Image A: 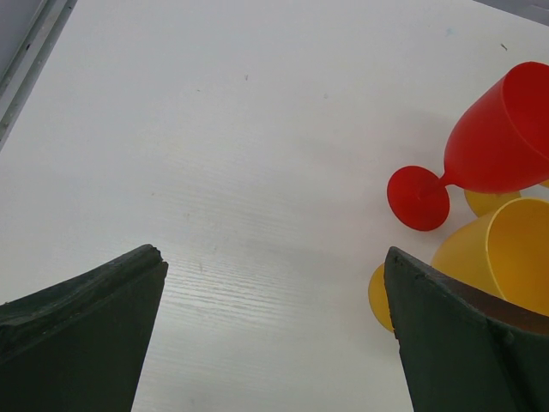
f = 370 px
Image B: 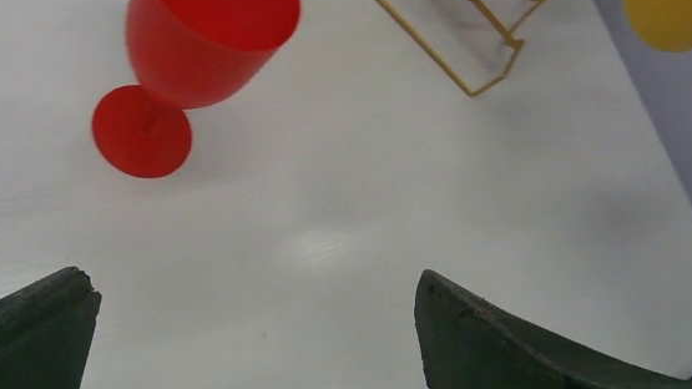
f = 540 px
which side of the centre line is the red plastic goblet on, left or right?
left

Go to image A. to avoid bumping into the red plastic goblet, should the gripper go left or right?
left

